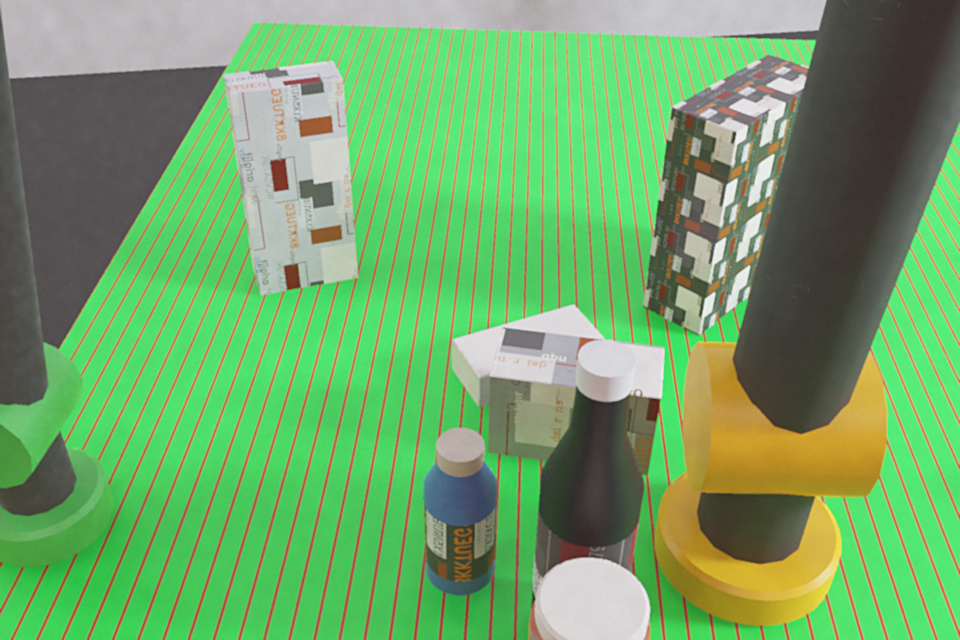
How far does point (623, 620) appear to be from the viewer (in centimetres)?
51.1

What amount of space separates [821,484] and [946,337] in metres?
0.387

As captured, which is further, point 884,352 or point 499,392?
point 884,352

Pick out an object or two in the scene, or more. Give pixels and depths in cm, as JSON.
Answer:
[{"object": "box", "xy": [719, 191], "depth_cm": 82.0}]

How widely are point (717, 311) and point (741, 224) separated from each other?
0.089m

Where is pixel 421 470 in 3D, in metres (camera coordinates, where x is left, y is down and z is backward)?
(0.045, 0.116, -0.775)

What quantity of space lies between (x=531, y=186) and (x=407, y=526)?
49.6cm

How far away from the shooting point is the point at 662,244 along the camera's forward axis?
2.918 ft

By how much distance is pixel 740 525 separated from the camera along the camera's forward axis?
64.9cm

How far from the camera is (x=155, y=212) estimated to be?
3.480 ft

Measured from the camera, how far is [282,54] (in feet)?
4.535

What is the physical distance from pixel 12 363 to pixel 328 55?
86.7 cm

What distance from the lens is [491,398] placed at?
75.4 cm

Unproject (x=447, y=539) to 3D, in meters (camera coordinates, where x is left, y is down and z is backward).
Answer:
(0.021, 0.142, -0.650)

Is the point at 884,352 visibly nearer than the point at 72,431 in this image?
No

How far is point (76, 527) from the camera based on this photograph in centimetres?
69.3

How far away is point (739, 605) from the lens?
655mm

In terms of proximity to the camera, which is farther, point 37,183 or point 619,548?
point 37,183
